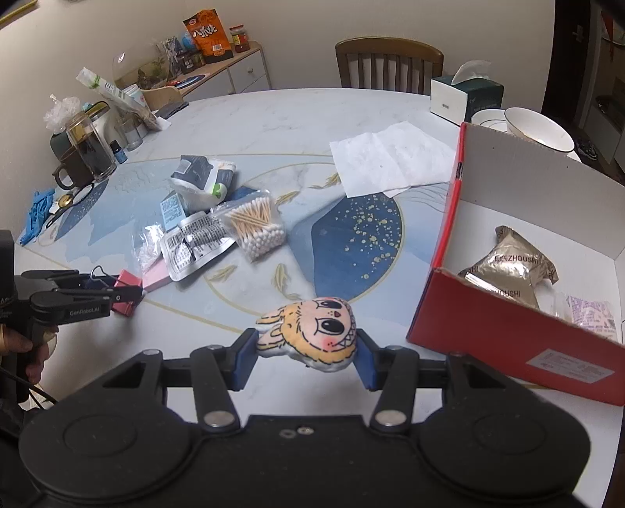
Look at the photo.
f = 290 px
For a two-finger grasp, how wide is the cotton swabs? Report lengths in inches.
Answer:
approximately 2.5in
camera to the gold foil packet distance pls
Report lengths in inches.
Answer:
approximately 8.9in
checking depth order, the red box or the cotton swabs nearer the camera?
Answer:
the red box
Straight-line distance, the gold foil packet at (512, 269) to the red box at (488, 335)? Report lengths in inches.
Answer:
approximately 4.0in
